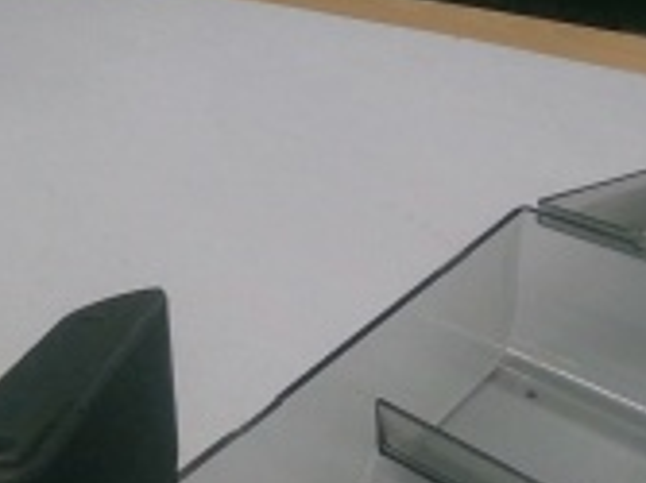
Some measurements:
Looking at pixel (21,175) and pixel (477,28), the one further back is pixel (477,28).
The depth of pixel (172,40) is 477 mm.
The camera sees pixel (71,411) at a depth of 71 mm.
The distance between the lens and pixel (67,36) is 500 mm.
From the look of it, pixel (264,175) is 332 mm from the camera.
From pixel (264,175) to pixel (21,175) it is 101 mm.
From the viewpoint of this photo, pixel (473,148) is 337 mm away.
